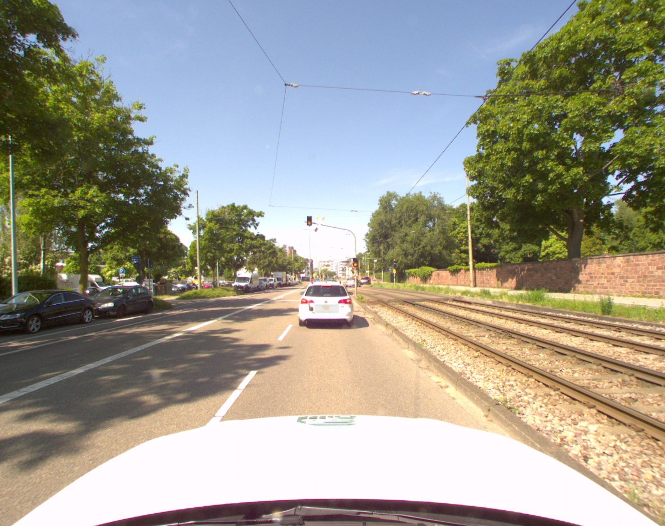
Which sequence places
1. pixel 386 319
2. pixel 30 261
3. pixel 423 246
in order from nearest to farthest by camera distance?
1. pixel 386 319
2. pixel 30 261
3. pixel 423 246

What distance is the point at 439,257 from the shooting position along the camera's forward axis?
6768 centimetres

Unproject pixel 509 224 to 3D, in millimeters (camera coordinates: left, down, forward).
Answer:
(-11638, -2452, 24525)

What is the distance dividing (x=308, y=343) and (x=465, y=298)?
653 inches

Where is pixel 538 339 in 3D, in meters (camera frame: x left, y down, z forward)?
(-4.53, 1.67, 8.11)

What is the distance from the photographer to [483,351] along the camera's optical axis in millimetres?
7288

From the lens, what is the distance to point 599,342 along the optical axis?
26.5 feet

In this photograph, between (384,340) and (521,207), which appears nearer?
(384,340)

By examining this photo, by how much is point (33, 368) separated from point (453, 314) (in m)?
12.4

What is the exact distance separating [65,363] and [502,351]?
849 centimetres

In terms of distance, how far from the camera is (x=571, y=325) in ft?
35.8

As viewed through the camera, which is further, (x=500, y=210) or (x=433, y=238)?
(x=433, y=238)

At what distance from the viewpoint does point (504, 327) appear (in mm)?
9795

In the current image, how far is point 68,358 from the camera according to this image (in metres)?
7.00

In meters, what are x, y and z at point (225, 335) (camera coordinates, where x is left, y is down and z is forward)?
(2.94, 1.95, 9.80)

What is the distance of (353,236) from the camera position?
29.7m

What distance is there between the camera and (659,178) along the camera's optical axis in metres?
20.1

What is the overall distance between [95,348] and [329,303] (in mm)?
6068

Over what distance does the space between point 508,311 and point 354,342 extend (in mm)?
9711

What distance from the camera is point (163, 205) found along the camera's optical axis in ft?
69.4

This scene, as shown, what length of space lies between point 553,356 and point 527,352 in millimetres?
501

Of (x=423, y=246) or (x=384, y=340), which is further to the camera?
(x=423, y=246)

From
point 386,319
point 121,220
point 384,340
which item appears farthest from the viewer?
point 121,220
